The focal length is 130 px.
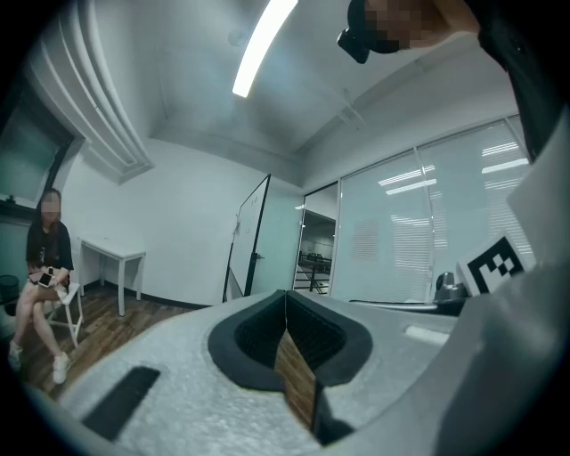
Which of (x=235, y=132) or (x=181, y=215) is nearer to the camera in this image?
(x=181, y=215)

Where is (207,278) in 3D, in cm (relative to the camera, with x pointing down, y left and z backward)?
(81.7, 120.9, -185.7)

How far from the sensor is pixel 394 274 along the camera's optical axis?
1.068 metres

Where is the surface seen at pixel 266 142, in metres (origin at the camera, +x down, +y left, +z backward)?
(-1.783, 0.399, -2.595)

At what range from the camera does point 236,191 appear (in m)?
2.175

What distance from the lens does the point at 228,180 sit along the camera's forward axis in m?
2.127

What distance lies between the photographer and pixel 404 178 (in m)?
1.137

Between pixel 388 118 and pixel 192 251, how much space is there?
3.512m

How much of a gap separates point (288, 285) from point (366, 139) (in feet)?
9.256

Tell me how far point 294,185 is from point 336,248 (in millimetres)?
1574

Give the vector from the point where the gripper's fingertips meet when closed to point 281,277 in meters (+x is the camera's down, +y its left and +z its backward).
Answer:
(0.891, 0.073, -2.269)

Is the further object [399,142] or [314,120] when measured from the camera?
[314,120]

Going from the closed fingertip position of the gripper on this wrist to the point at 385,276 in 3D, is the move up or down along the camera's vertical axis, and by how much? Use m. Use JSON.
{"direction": "down", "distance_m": 0.461}

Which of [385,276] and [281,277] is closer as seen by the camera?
[385,276]

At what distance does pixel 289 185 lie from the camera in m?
2.652

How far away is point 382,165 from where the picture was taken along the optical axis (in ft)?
4.579

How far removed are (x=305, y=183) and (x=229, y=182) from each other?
1.557 metres

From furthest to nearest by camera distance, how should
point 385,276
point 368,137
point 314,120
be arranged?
point 314,120, point 368,137, point 385,276

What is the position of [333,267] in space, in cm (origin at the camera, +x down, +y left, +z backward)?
(56.4, -65.2, -172.4)

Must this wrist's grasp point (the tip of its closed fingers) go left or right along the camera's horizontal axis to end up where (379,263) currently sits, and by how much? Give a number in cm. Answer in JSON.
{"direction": "right", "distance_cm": 99.1}

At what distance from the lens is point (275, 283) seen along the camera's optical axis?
2320mm

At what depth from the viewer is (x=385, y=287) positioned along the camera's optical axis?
1.107 m

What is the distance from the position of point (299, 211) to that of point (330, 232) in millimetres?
768

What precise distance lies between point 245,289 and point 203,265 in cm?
148.8

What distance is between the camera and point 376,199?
1417 millimetres

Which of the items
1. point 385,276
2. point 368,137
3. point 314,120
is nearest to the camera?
point 385,276

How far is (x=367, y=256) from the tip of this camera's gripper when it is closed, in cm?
158.6
